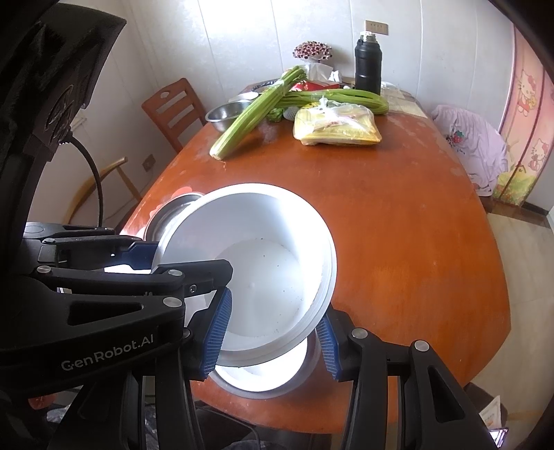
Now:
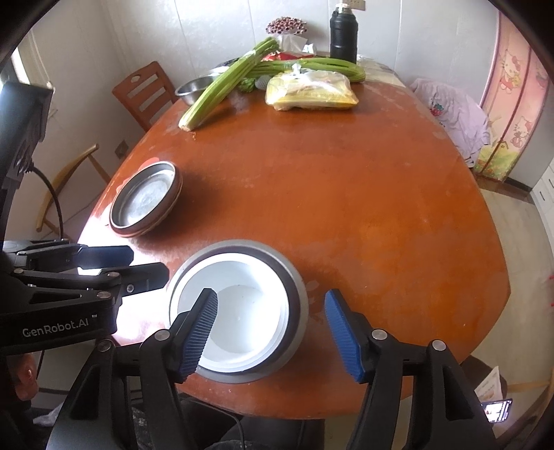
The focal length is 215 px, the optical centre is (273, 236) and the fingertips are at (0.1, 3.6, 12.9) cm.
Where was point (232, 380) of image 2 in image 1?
[251, 395]
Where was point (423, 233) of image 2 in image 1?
[431, 278]
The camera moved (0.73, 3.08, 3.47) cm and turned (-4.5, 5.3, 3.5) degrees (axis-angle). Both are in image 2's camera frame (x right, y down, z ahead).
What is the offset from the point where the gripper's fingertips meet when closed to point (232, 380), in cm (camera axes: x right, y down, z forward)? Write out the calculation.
Same point in image 1: (251, 395)
Lens distortion: too large to triangulate
Depth by eye ≈ 15.3 cm
Right of the camera ≈ -3.5 cm
Down from the camera ≈ 12.4 cm
From the fingertips = (right, down, depth) - fingertips = (-3.5, 12.4, 15.3) - (0.1, 3.6, 12.9) = (-3.6, 8.8, 2.4) cm
Between the fingers? no
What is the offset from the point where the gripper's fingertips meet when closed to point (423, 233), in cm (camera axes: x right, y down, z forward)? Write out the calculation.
Same point in image 1: (431, 278)
Lens distortion: too large to triangulate
Depth by eye ≈ 25.2 cm
Right of the camera ≈ 21.6 cm
Down from the camera ≈ -0.5 cm
From the fingertips = (right, down, depth) - fingertips = (21.6, -0.5, 25.2) - (0.1, 3.6, 12.9) = (21.5, -4.1, 12.3) cm
Between the fingers? no
